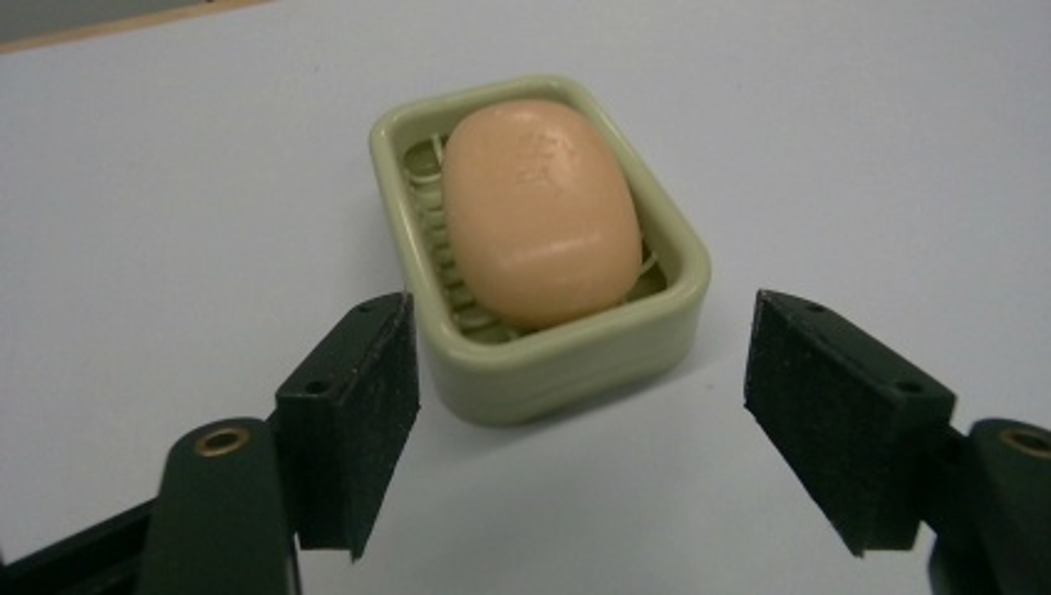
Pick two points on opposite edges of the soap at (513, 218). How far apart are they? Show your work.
Real size ≈ 5.6 cm
Endpoints: (448, 238), (626, 184)
Size in pixels = √((626 − 448)² + (238 − 184)²) = 186 px
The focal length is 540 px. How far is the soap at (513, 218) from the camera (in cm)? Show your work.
Distance from the camera = focal length × real size ÷ size in pixels = 540 × 5.6 ÷ 186 = 16.3 cm
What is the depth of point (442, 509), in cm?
14.8
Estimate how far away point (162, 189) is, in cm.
22.9
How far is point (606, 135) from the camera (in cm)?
19.2
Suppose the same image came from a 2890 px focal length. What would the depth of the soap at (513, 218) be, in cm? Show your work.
Distance from the camera = focal length × real size ÷ size in pixels = 2890 × 5.6 ÷ 186 = 87.0 cm
